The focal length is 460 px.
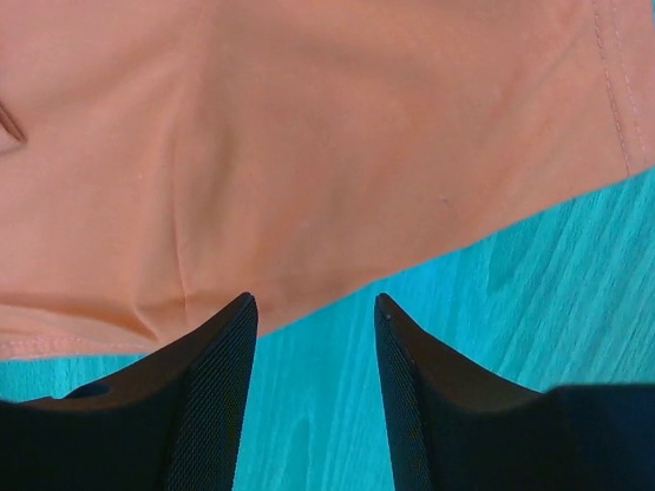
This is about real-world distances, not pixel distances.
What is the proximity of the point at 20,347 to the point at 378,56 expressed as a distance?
0.663 ft

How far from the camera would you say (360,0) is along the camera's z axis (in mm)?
153

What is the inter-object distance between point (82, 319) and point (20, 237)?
43 mm

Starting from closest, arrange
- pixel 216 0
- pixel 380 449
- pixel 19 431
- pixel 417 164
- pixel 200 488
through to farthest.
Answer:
pixel 19 431 < pixel 200 488 < pixel 216 0 < pixel 417 164 < pixel 380 449

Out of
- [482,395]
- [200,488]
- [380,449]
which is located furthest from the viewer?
[380,449]

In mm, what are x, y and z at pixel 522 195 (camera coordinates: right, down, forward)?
(76, -20, 179)

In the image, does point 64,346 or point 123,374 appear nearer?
point 123,374

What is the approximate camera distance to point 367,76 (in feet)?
0.532

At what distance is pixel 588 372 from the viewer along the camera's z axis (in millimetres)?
214

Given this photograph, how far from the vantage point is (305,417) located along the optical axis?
22.8 centimetres

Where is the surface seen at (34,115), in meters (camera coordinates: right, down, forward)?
(-0.108, -0.048, 0.170)

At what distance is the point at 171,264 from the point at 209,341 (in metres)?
0.102

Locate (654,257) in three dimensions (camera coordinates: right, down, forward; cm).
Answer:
(13.6, 0.5, 18.9)

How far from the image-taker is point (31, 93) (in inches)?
6.55

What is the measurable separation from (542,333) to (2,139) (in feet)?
0.770

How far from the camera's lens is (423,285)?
7.73 inches

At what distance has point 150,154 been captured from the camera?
175 millimetres

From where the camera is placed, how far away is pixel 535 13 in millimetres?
153

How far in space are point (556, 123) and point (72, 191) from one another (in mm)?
186

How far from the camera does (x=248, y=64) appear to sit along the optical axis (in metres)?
0.161

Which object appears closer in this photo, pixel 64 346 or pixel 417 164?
pixel 417 164

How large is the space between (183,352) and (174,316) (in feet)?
0.377

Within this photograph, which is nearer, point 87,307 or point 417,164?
point 417,164
